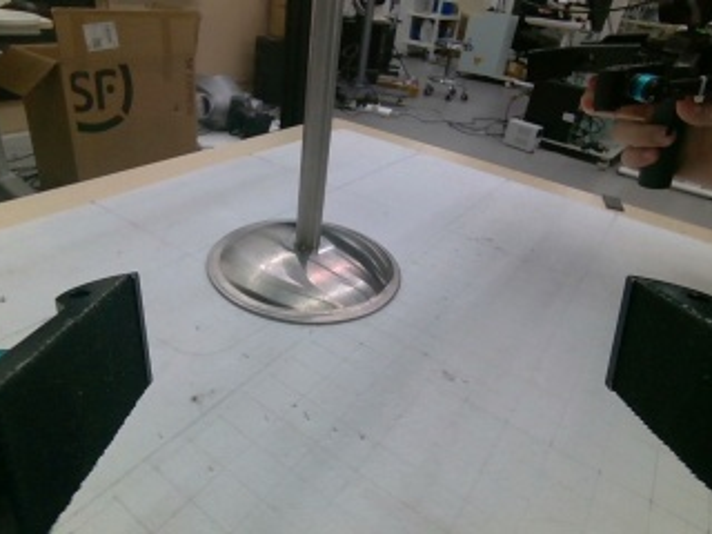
I'm trying to tell which is farther from the camera, point (112, 141) or point (330, 446).
Answer:
Point (112, 141)
I'm trying to tell which is farther from the camera, point (641, 254) or point (523, 121).
Answer:
Point (523, 121)
I'm trying to tell which is farther from the camera, point (361, 450) or point (452, 312).
Answer:
Point (452, 312)
Is point (541, 248) less than 19 cm away from where the picture was taken?
Answer:
Nope
How long would a straight line from point (641, 254) to point (523, 121) be?
Answer:
300.3 cm
how far point (330, 446) from point (452, 312)
Answer:
15.7 cm
